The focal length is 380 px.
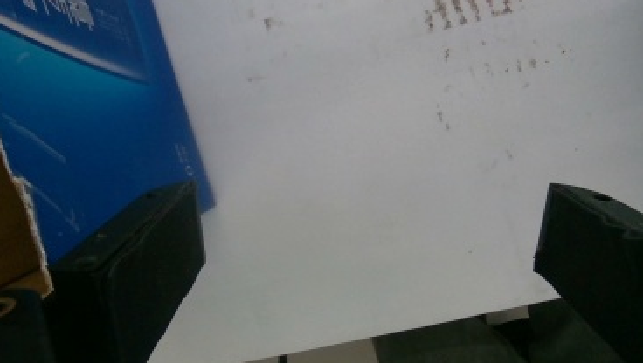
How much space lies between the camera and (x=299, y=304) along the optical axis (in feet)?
1.017

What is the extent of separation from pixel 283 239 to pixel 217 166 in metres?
0.077

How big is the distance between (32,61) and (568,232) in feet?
0.624

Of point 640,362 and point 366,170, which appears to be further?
point 366,170

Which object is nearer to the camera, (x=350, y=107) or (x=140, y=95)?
(x=140, y=95)

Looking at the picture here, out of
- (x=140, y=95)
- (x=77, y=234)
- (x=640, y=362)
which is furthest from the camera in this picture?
(x=140, y=95)

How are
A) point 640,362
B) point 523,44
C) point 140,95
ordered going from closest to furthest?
point 640,362
point 140,95
point 523,44

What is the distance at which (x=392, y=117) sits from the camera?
282mm

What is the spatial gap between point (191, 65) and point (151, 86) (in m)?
0.051

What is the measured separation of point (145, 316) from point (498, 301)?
0.962ft

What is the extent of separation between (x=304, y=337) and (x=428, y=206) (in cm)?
14.7

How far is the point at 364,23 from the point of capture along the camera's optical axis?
27.2 centimetres

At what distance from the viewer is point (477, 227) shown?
0.291 m

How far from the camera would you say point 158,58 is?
26.2 centimetres

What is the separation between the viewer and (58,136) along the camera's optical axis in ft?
0.505

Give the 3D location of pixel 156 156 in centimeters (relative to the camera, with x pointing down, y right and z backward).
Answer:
(-1.5, -9.8, -22.8)

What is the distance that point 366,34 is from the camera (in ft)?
0.895

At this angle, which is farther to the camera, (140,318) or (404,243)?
(404,243)

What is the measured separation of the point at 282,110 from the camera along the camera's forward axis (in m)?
0.286

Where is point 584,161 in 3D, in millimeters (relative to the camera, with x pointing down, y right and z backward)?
(-15, 198, -278)

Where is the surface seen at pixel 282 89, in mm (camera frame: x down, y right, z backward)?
(-69, -29, -283)

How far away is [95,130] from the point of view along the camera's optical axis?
0.178 meters

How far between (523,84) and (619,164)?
96 mm
